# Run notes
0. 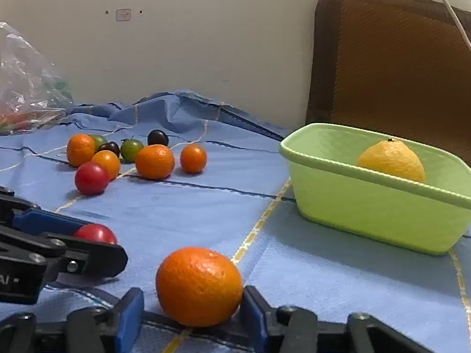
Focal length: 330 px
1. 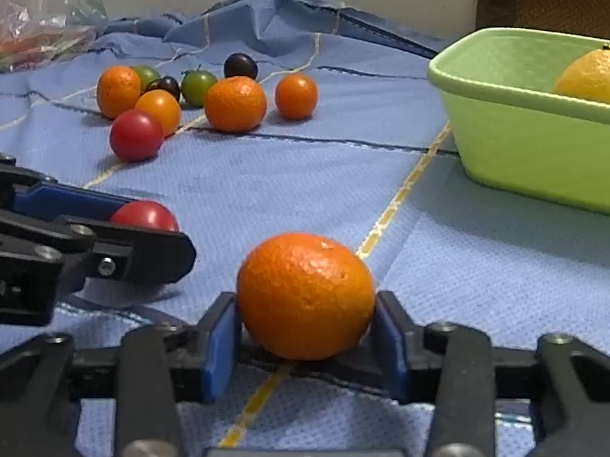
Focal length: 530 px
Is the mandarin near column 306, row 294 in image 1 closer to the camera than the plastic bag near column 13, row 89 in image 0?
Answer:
Yes.
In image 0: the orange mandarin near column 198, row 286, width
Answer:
1.6in.
